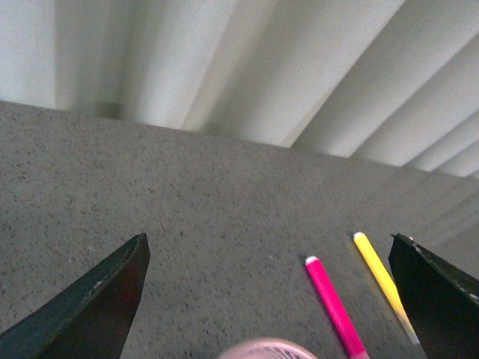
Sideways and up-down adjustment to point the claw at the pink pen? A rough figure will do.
right: 93mm, down: 192mm
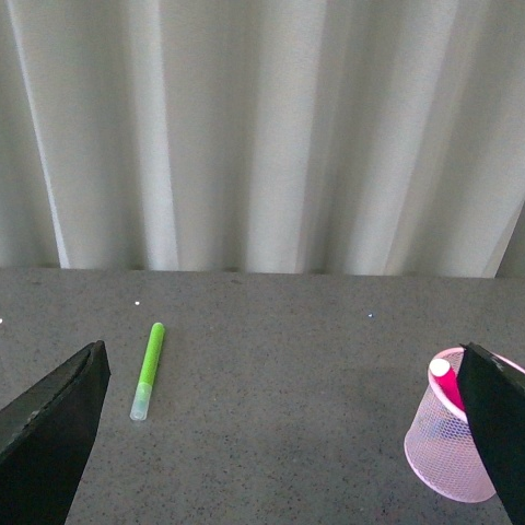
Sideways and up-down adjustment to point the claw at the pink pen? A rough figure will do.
right: 158mm, down: 183mm
